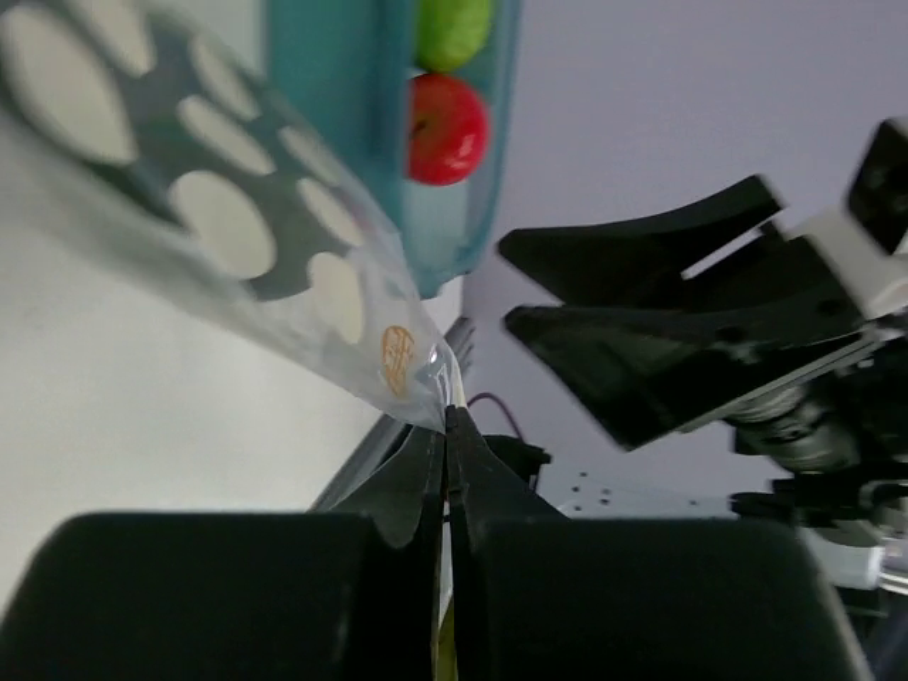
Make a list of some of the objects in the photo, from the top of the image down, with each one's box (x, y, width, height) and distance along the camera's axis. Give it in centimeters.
1. green fruit: [417, 0, 77, 72]; 36.7 cm
2. teal plastic bin: [265, 0, 256, 298]; 24.0 cm
3. red apple: [409, 74, 80, 112]; 38.3 cm

